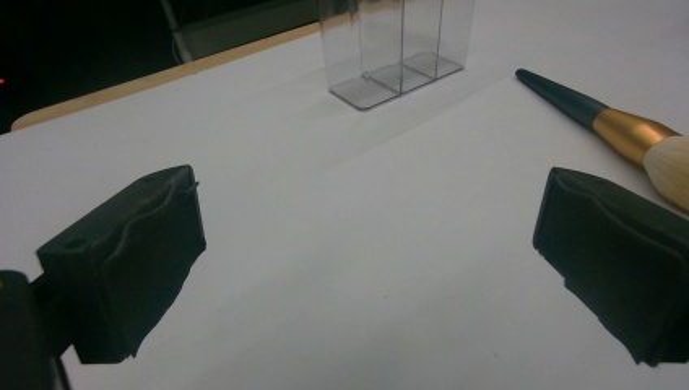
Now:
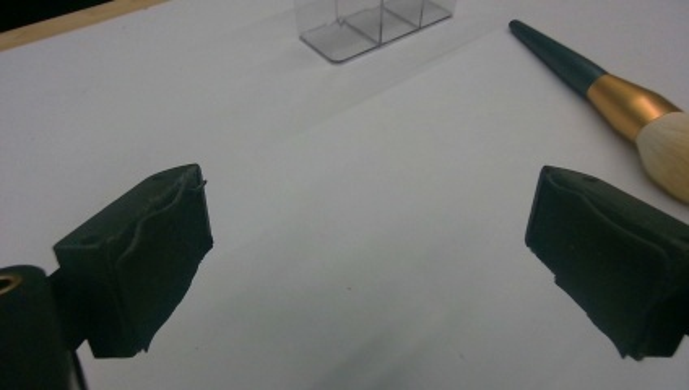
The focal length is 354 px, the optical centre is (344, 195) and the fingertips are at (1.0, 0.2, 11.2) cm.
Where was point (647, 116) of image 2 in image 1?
[650, 140]
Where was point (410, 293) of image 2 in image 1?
[432, 301]
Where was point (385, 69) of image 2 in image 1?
[407, 113]
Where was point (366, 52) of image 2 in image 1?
[388, 101]
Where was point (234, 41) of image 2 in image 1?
[272, 96]
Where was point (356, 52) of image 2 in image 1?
[380, 101]
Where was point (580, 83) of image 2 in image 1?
[585, 118]
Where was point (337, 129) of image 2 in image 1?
[365, 163]
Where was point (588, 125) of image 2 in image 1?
[597, 152]
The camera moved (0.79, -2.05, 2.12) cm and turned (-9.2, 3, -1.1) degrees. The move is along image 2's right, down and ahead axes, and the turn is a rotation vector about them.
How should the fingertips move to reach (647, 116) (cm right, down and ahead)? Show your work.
Match in image 1: (650, 140)
Lens distortion: small
Corrected for the turn = (650, 140) rotated by (9.2, -3, 1.1) degrees = (631, 89)
Parallax in y = 89 - 116 = -27 px
Pixels from centre = 89 - 195 = -106 px
Depth = (focal length * move down - pixels from centre * move ahead) / parallax = (354 * (-2.05) - (-106) * 2.12) / (-27) = (-725.7 - (-224.72)) / (-27) = -500.98 / (-27) = 18.6 cm
Right of the camera: about 16.1 cm
Down from the camera: about -4.2 cm
From the fingertips = (right, down, depth) - fingertips = (16.1, -4.2, 18.6) - (1.0, 0.2, 11.2) = (15.1, -4.4, 7.4) cm
Is that point where the fingertips would close? no
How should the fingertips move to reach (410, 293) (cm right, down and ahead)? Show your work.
Match in image 1: (432, 301)
Lens distortion: small
Corrected for the turn = (432, 301) rotated by (9.2, -3, 1.1) degrees = (408, 242)
Parallax in y = 242 - 293 = -51 px
Pixels from centre = 242 - 195 = 47 px
Depth = (focal length * move down - pixels from centre * move ahead) / parallax = (354 * (-2.05) - 47 * 2.12) / (-51) = (-725.7 - 99.64) / (-51) = -825.34 / (-51) = 16.2 cm
Right of the camera = (x - centre x) * depth / focal length = (410 - 344) * 16.2 / 354 = 3.0 cm
Down from the camera = (y - centre y) * depth / focal length = (293 - 195) * 16.2 / 354 = 4.5 cm
From the fingertips = (right, down, depth) - fingertips = (3.0, 4.5, 16.2) - (1.0, 0.2, 11.2) = (2.0, 4.3, 5.0) cm
Is that point where the fingertips would close? no
